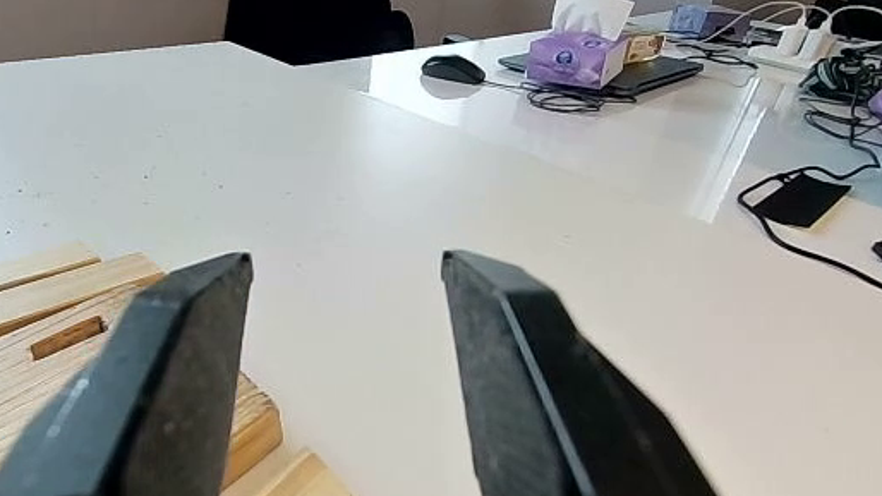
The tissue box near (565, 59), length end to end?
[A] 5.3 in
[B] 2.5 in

[A]

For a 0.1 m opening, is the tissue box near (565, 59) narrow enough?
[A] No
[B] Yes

[B]

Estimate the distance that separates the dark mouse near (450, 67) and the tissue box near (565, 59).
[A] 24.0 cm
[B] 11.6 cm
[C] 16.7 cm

[C]

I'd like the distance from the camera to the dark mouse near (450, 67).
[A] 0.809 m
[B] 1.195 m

[A]

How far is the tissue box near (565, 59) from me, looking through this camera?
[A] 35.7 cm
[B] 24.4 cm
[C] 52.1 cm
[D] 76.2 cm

[D]

